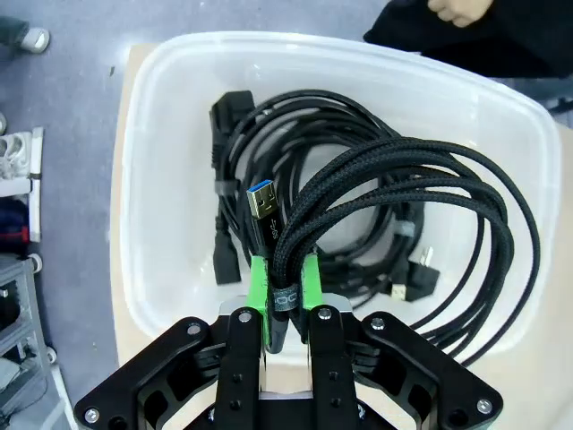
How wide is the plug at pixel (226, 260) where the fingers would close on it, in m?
0.019m
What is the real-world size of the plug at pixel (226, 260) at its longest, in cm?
6.0cm
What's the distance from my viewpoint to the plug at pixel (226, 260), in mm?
277mm
